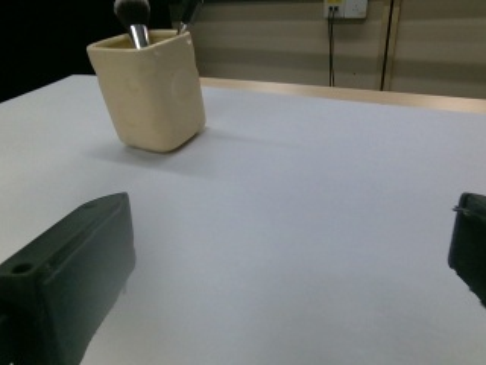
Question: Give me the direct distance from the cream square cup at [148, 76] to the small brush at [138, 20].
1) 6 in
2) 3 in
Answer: 2)

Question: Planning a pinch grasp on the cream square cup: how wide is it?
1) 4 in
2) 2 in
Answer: 1)

